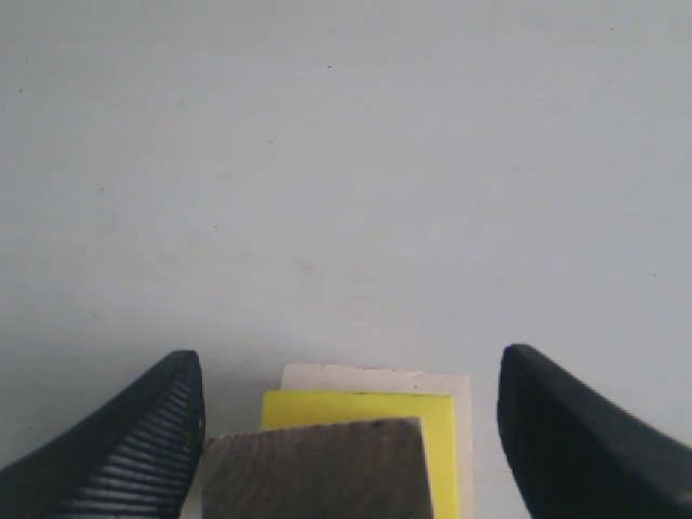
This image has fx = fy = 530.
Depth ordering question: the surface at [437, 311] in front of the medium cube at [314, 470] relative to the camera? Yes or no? No.
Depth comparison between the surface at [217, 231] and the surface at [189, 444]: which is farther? The surface at [217, 231].
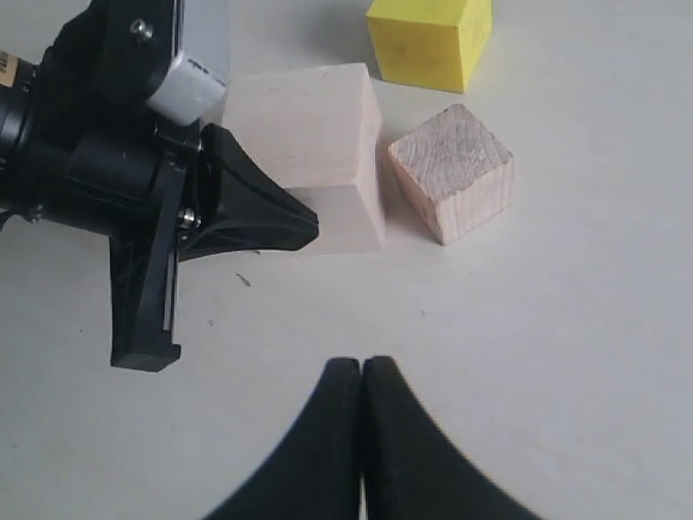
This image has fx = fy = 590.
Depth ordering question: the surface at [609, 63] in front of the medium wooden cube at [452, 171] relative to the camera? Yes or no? No.
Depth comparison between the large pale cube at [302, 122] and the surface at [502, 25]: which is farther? The surface at [502, 25].
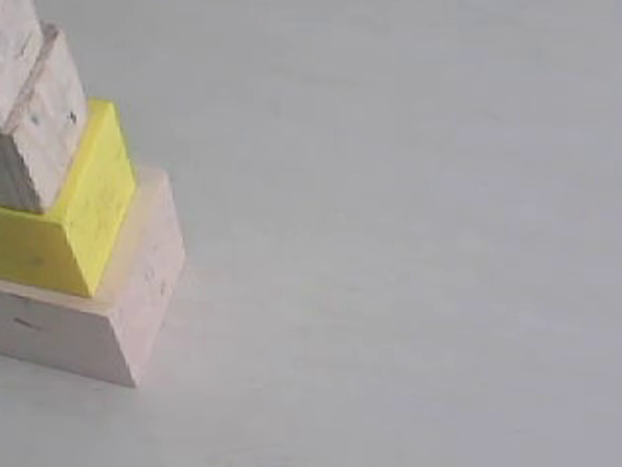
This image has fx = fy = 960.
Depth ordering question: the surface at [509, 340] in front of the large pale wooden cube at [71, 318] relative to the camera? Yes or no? No.
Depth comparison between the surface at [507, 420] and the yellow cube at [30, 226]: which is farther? The surface at [507, 420].
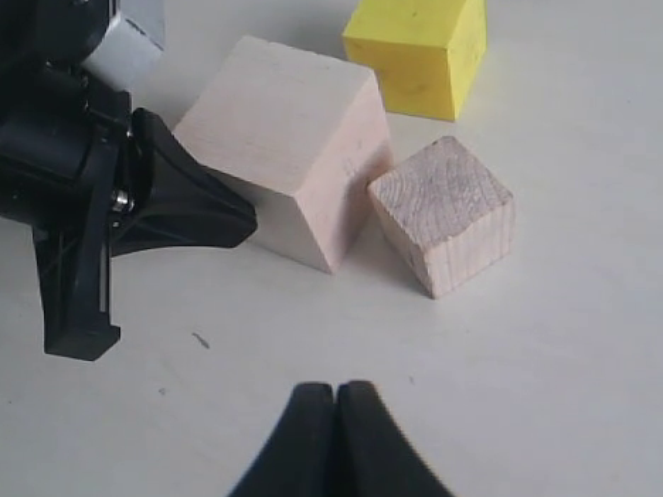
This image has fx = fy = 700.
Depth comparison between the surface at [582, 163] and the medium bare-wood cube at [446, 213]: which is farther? The surface at [582, 163].
